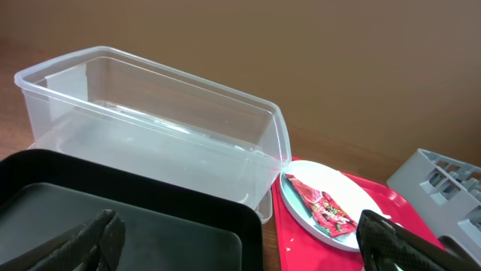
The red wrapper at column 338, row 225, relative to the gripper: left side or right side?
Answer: right
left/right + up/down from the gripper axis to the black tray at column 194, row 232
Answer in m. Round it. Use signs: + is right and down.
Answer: (-0.05, 0.15)
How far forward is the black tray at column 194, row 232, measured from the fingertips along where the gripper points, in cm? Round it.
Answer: 13
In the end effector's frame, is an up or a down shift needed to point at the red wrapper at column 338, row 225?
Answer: down
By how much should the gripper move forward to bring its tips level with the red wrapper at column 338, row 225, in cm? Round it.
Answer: 17
